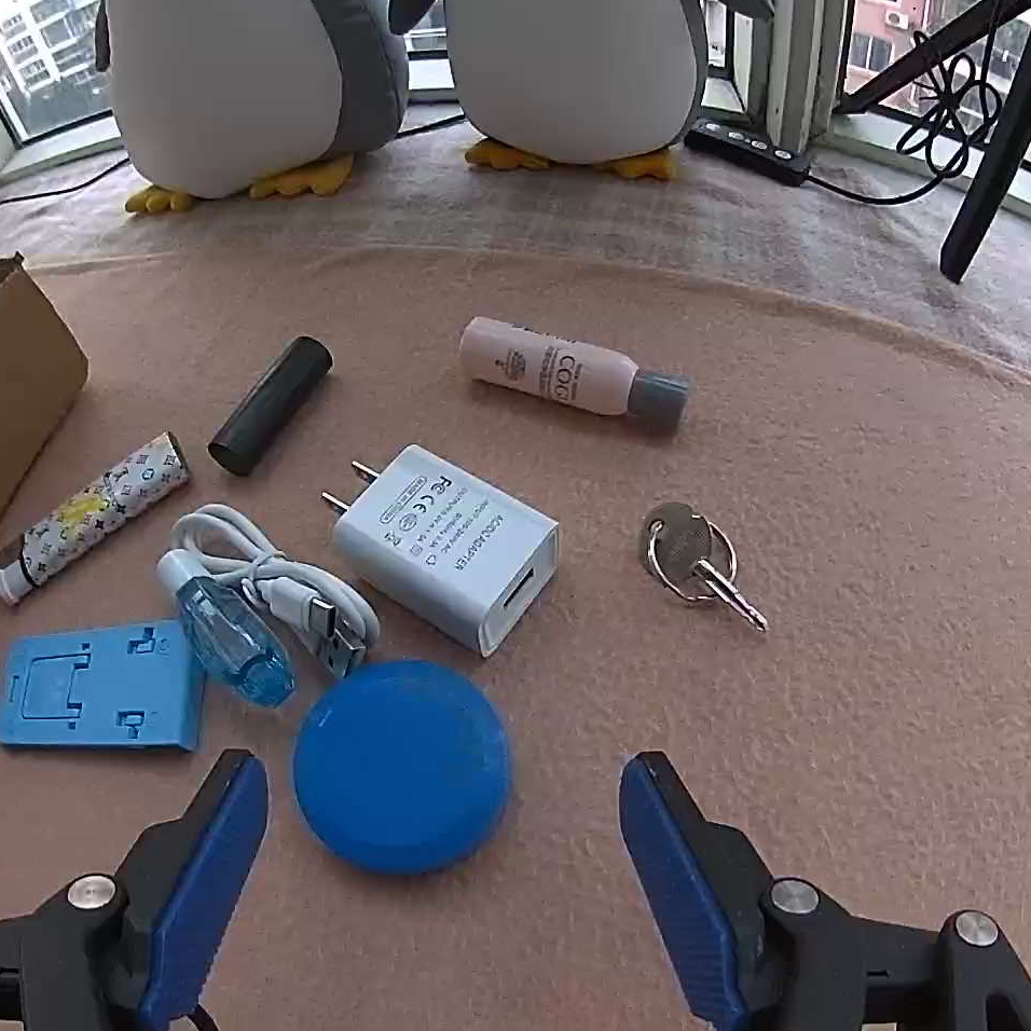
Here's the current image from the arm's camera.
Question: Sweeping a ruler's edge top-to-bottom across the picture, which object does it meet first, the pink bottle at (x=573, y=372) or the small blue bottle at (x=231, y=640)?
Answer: the pink bottle

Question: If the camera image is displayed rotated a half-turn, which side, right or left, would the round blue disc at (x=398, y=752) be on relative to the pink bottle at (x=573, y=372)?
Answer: right

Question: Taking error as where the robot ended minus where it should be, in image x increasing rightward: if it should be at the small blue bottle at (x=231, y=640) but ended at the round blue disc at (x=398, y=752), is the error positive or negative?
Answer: positive

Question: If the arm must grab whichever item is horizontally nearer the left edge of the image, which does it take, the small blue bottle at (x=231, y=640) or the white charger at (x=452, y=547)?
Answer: the small blue bottle

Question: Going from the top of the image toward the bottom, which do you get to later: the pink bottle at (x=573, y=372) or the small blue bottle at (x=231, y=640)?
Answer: the small blue bottle

